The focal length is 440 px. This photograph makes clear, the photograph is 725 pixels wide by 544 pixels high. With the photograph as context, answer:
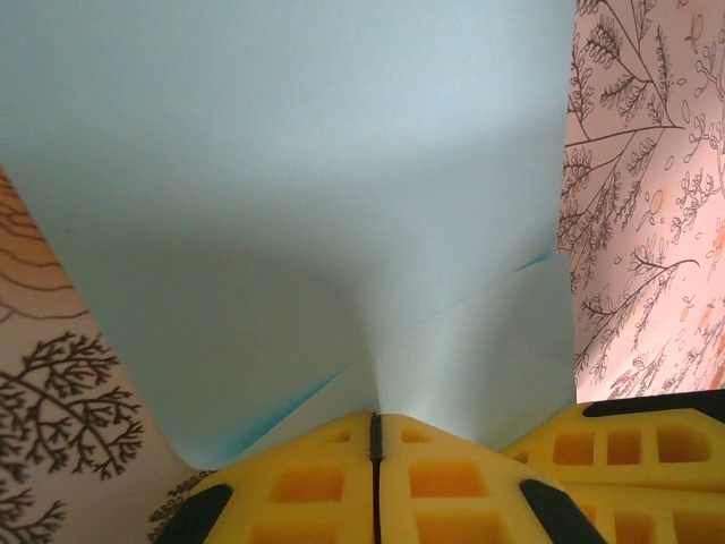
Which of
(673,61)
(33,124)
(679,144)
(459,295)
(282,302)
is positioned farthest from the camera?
(679,144)

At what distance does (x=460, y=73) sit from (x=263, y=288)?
5.4cm

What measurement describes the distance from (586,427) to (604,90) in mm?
89

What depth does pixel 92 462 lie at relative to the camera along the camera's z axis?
61 mm

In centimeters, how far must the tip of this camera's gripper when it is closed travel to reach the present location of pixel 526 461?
5.0

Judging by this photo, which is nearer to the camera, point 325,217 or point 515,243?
point 325,217

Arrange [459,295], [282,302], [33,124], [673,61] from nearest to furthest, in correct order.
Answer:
[33,124], [282,302], [459,295], [673,61]

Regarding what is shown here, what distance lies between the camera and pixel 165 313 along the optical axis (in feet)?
0.202

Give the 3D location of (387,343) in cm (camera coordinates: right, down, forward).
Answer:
(0.4, 1.4, 9.0)

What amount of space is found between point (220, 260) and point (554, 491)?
2.25 inches

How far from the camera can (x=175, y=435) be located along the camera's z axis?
0.068 metres

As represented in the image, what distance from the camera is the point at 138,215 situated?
0.056 metres

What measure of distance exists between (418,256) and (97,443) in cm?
6.1

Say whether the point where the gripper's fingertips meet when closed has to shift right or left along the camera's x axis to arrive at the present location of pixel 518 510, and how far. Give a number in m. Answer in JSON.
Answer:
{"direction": "right", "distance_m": 0.018}

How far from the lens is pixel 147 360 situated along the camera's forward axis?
62mm

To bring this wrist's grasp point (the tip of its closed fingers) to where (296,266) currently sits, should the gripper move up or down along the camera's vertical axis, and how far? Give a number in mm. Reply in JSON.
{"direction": "up", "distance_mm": 35}

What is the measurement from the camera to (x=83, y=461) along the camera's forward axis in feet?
0.198

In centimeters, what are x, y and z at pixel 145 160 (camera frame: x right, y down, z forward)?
(-2.8, -1.4, 5.5)

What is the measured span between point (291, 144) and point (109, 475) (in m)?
0.055

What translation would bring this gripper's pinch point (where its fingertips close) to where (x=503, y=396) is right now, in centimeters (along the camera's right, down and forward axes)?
(3.4, -0.2, 2.2)

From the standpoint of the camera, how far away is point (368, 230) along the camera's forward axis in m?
0.079

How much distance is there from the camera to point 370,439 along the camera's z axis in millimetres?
77

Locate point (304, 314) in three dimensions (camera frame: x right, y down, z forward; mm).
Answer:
(-11, 7, 76)

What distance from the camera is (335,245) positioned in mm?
75

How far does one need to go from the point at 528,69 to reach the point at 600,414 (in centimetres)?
8.9

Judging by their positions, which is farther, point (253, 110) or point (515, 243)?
point (515, 243)

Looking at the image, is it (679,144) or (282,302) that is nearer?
(282,302)
